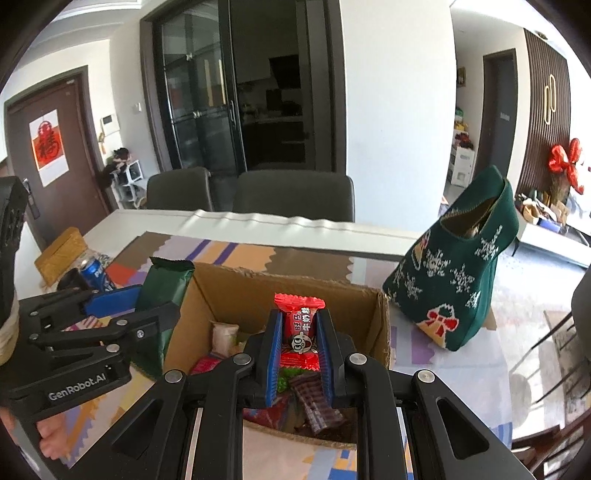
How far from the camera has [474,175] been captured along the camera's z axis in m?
2.41

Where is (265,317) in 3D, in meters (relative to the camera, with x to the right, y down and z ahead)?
(-0.043, 0.082, 0.284)

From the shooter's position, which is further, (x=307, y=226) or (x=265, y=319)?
(x=307, y=226)

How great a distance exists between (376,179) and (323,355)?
129.8cm

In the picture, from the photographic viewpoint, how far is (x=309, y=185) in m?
0.62

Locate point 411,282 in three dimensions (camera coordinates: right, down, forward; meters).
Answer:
(0.157, 0.039, 0.289)

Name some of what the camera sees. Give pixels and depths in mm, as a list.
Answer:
- small red candy wrapper [299, 332]: 112 mm

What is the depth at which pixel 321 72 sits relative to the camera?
3.327ft

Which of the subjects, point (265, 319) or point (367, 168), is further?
point (367, 168)

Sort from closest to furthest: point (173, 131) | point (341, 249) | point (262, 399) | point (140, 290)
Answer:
1. point (262, 399)
2. point (140, 290)
3. point (341, 249)
4. point (173, 131)

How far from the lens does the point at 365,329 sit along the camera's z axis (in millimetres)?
249

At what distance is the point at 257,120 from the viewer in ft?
9.94

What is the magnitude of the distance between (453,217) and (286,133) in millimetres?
3260

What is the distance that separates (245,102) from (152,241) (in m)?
3.49

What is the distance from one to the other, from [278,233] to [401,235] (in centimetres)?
31.4

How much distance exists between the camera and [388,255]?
480 millimetres

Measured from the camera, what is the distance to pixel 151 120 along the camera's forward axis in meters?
1.32

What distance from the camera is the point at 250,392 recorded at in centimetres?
6.7
